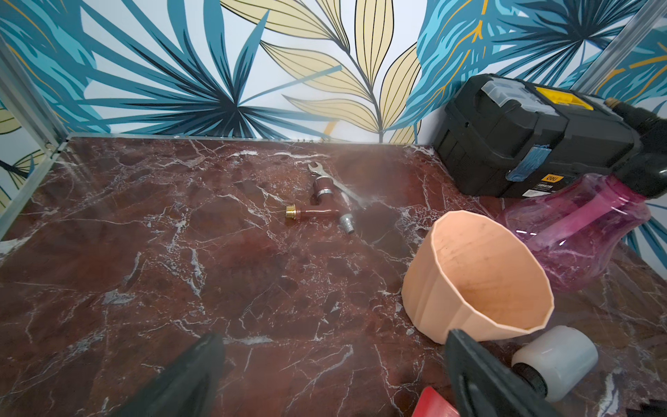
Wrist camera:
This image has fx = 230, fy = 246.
Input: Along the gripper's pointing direction, how far is the fingertip plane from the wrench @ (357,198)?
Output: 34.9 cm.
Input: How far forward must the end effector still travel before its fingertips draw level with the pink sprayer @ (570,225)?
Output: Looks like 23.0 cm.
Input: Looking at this frame, how far are the fingertips from the brown tap fitting @ (327,209)?
Output: Something like 30.4 cm.
